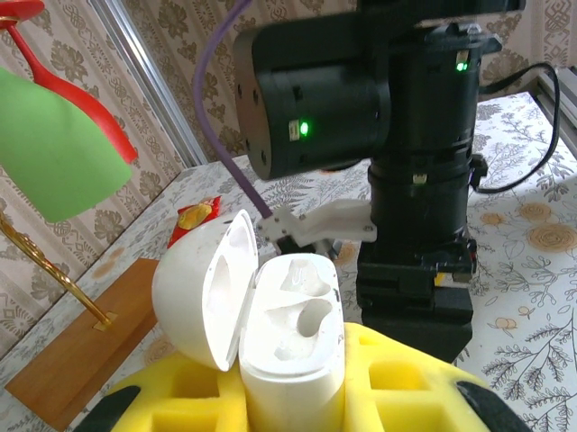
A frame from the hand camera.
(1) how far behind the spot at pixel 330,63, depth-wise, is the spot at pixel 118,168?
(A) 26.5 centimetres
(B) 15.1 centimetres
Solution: (B) 15.1 centimetres
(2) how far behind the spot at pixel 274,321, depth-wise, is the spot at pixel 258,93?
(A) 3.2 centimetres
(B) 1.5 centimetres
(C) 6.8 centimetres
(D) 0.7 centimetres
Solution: (C) 6.8 centimetres
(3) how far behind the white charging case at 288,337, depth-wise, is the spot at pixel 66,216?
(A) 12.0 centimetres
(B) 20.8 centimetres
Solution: (B) 20.8 centimetres
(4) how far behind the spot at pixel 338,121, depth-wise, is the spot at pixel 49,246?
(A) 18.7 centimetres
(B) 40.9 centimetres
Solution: (B) 40.9 centimetres
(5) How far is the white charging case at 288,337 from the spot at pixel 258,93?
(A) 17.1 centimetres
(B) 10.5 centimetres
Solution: (B) 10.5 centimetres
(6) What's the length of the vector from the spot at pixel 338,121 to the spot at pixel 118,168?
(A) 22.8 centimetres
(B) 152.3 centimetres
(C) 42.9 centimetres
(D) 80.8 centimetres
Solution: (A) 22.8 centimetres
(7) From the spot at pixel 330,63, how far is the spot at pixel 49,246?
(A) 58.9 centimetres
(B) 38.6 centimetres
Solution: (A) 58.9 centimetres
